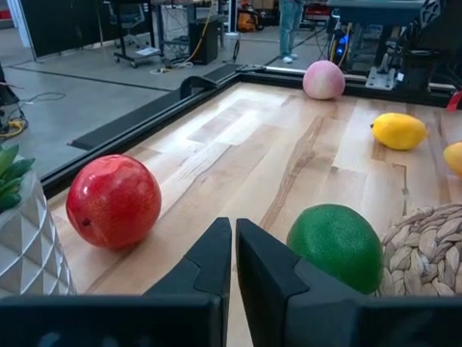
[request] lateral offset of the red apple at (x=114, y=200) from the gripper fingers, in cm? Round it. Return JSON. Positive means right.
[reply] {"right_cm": -8}
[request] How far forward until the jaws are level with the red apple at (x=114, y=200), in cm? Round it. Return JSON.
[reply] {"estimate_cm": 13}
